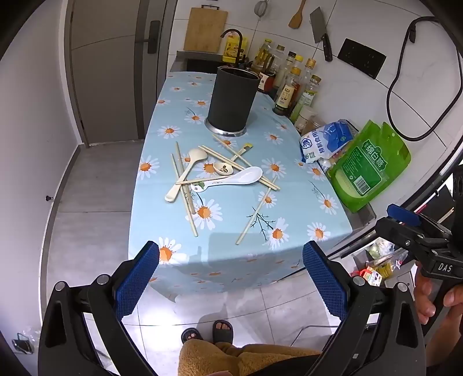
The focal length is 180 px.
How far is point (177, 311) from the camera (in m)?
0.859
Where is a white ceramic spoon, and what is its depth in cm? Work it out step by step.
Pixel: (249, 175)
Endpoints: (195, 191), (262, 171)
Size in pixels = sqrt((262 - 195)**2 + (191 - 171)**2) = 70 px
Physical size ~ 13.7 cm
Depth = focal length * physical size / size in pixels = 180 * 13.7 / 70 = 35.2 cm
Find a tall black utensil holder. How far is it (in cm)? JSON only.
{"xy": [235, 88], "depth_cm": 34.9}
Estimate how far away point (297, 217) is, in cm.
34.1
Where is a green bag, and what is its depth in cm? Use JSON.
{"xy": [376, 157], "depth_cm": 31.5}
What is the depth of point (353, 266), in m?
1.301
